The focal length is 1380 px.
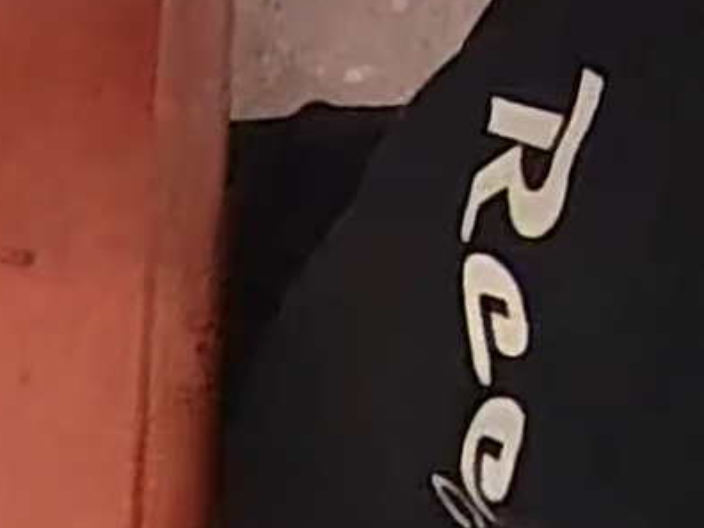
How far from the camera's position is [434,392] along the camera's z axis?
0.449 meters

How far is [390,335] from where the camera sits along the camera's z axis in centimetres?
45.6

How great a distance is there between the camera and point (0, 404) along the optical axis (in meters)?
0.414

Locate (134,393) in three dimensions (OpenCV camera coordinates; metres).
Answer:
(-0.067, 0.040, 0.424)

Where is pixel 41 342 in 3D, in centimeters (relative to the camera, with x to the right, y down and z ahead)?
(-9.6, 2.4, 42.1)

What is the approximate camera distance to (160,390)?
0.427 metres

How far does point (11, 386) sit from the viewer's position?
41.6 centimetres

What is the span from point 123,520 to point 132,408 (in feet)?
0.112

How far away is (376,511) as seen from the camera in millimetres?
436

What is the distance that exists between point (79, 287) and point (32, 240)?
21 mm

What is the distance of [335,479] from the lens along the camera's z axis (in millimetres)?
441

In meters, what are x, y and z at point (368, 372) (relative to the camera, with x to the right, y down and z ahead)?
(0.005, 0.035, 0.451)

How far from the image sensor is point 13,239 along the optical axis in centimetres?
42.9

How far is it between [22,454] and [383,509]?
0.113 metres

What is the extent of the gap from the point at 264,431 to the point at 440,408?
0.057 meters

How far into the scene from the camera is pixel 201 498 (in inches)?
16.64

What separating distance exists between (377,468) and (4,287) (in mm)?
131
